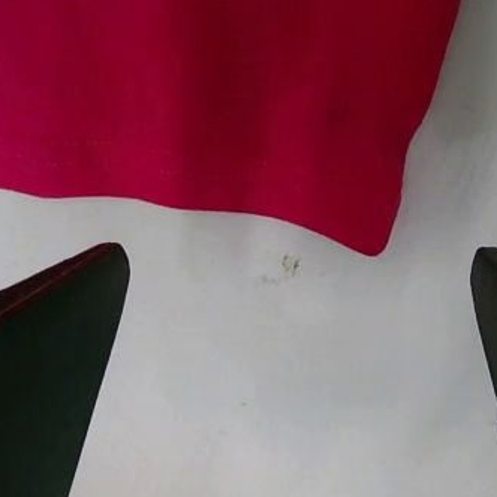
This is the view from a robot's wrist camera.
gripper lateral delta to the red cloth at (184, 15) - 3cm left
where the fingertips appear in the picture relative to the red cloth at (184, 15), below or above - below
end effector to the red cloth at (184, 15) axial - 6cm
